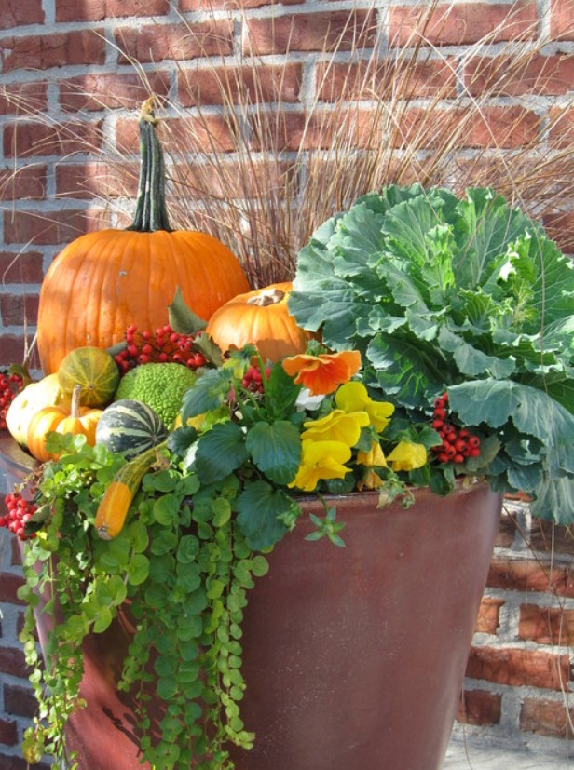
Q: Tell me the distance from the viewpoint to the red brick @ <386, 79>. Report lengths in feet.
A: 6.6
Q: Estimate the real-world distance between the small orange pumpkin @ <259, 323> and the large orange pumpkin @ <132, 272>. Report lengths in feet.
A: 0.7
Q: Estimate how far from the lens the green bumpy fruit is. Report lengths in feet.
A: 5.4
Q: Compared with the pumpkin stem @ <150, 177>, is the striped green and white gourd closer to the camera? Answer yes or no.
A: yes
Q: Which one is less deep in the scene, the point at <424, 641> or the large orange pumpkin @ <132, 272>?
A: point at <424, 641>
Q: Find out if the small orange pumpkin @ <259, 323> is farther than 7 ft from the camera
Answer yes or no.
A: no
